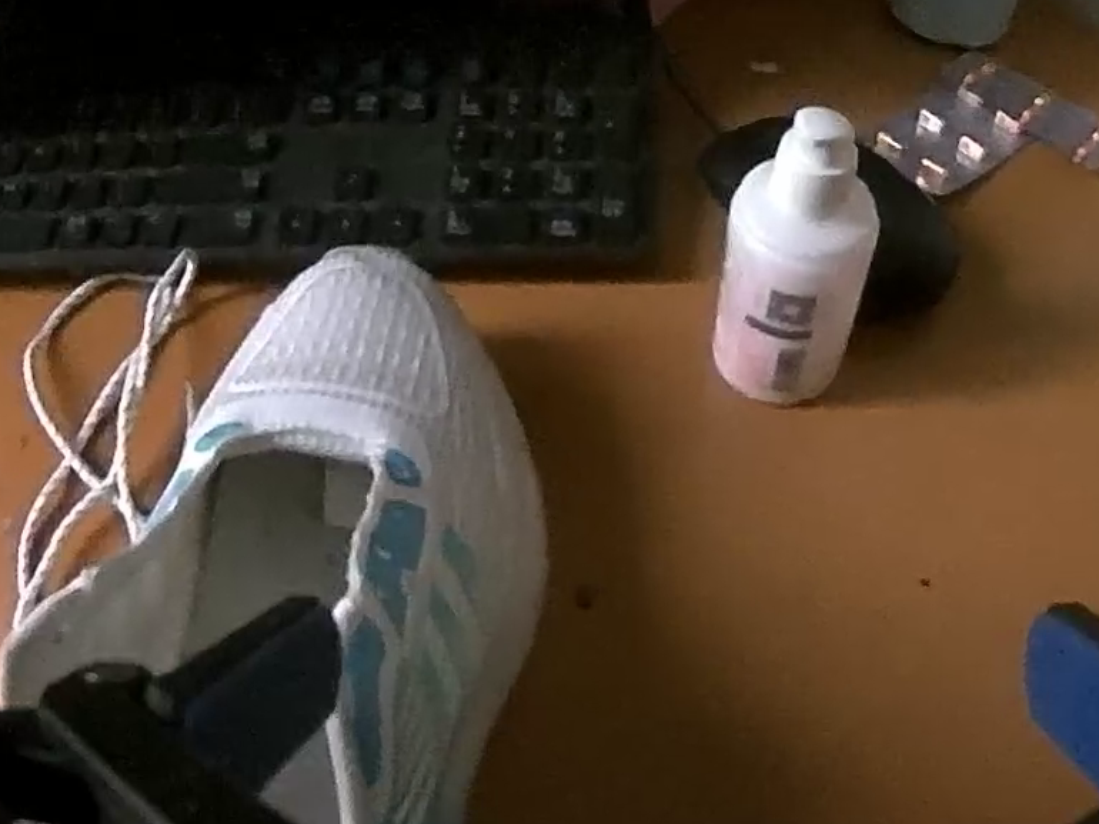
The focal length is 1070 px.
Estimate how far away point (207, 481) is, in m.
0.252
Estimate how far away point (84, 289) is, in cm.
36.7
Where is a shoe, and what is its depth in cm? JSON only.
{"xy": [381, 394], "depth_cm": 27.8}
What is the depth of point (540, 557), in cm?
30.2
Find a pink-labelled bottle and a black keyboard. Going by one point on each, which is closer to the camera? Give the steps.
Pink-labelled bottle: pixel (801, 220), depth ≈ 30.0 cm
Black keyboard: pixel (491, 149), depth ≈ 39.6 cm
Depths: 30.0 < 39.6
Closer to the camera: pink-labelled bottle
